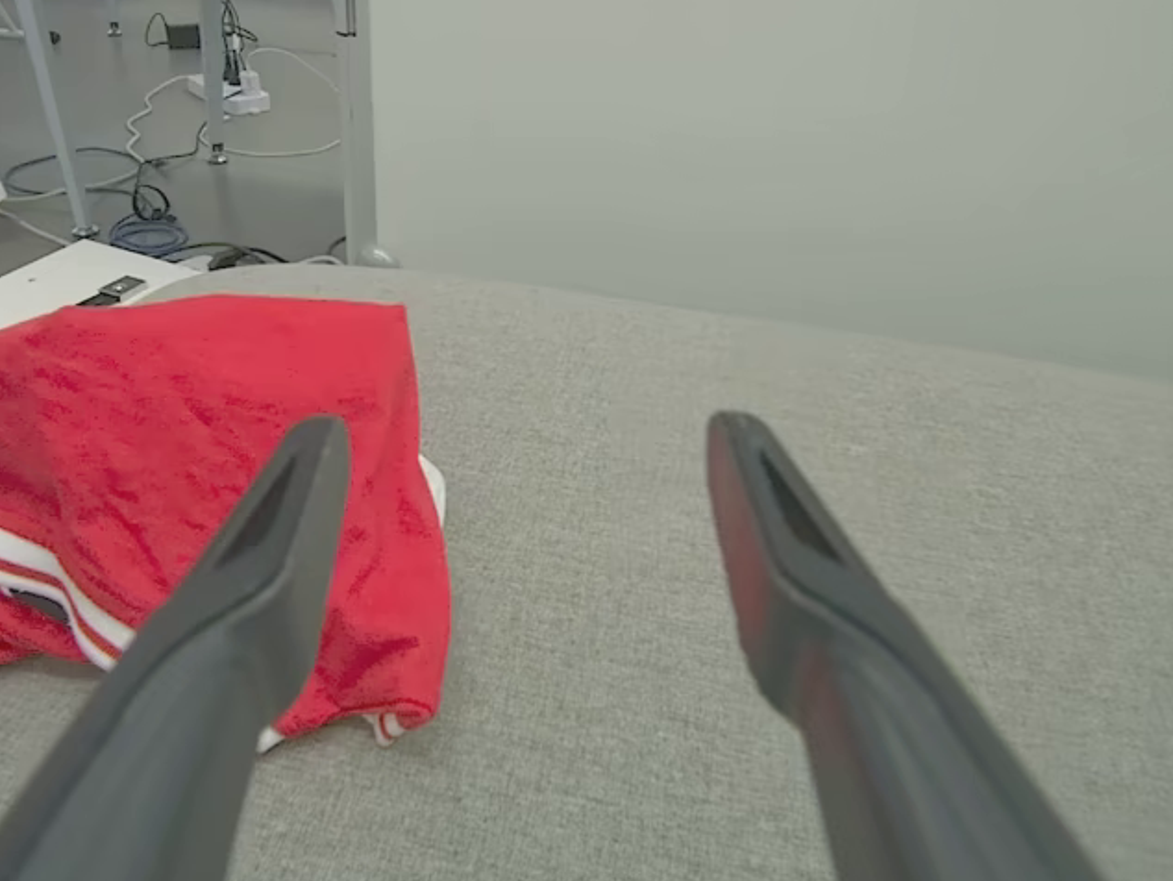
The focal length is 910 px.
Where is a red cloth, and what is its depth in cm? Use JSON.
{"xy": [36, 471], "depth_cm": 24.5}
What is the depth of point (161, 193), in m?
1.43
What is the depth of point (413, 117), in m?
0.72
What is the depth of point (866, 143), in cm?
62.6
